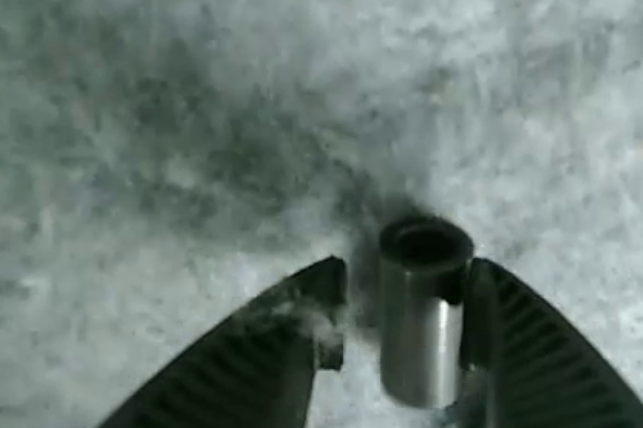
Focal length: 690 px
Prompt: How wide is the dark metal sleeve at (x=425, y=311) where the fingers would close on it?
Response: about 14 millimeters

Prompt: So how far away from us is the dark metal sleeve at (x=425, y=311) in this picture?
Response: about 115 millimeters

